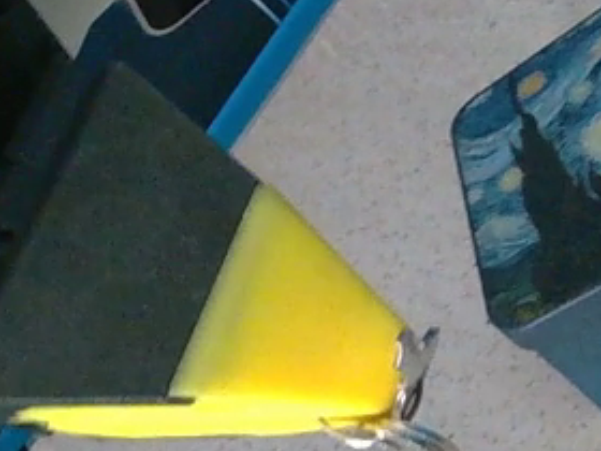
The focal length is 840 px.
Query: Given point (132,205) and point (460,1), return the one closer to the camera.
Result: point (132,205)
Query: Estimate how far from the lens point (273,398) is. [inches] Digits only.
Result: 5.0
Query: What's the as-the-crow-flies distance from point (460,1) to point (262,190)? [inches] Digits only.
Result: 19.1
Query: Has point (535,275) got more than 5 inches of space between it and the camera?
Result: yes
